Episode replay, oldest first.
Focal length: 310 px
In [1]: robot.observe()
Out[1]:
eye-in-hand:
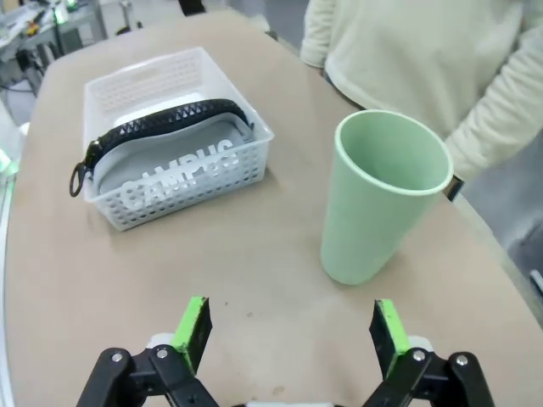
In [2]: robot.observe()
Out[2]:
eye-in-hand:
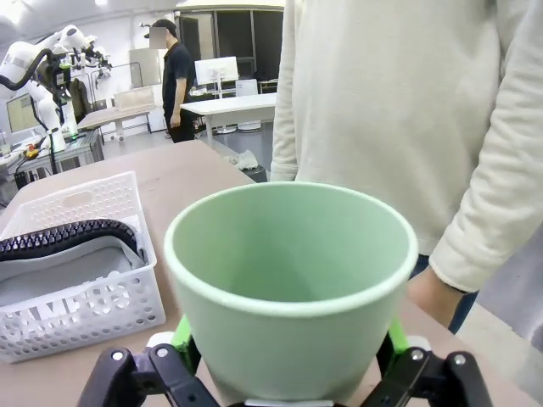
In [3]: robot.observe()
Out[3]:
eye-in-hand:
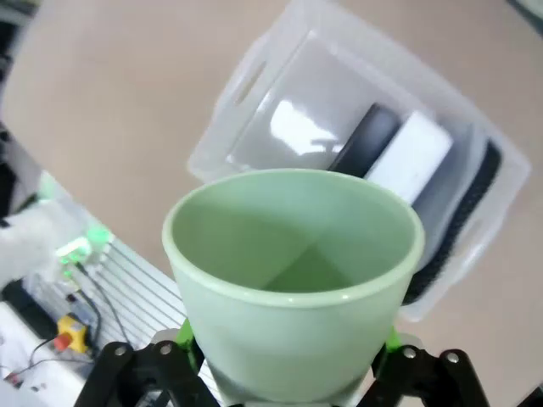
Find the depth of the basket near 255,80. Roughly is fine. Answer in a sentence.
In this image, the depth of the basket near 255,80 is roughly 34 cm.
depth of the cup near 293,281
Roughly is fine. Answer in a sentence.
The distance between the lens and the cup near 293,281 is 13 cm.
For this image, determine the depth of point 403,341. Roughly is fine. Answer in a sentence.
Seen from the camera, point 403,341 lies at a depth of 10 cm.
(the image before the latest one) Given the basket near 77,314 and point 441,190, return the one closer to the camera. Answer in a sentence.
Of the basket near 77,314 and point 441,190, nearest the camera position is the basket near 77,314.
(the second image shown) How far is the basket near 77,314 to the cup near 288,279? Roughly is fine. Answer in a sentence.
The 3D distance between the basket near 77,314 and the cup near 288,279 comes to 22 cm.
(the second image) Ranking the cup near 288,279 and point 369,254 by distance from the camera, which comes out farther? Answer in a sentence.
Comparing point 369,254 and the cup near 288,279, the more distant object is the cup near 288,279.
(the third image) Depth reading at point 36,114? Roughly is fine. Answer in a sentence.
Point 36,114 sits 47 cm from the camera.
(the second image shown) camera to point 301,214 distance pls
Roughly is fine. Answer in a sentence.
The image puts point 301,214 at a depth of 12 cm.
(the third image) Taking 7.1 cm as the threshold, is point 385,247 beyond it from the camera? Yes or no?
yes
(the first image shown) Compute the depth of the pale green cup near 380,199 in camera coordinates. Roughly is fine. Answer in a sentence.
The pale green cup near 380,199 sits 18 cm from the camera.
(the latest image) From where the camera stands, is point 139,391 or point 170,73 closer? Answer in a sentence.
The nearer to the camera, of point 139,391 and point 170,73, is point 139,391.
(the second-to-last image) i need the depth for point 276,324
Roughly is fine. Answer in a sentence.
Along the camera's viewing axis, point 276,324 is 7 cm out.
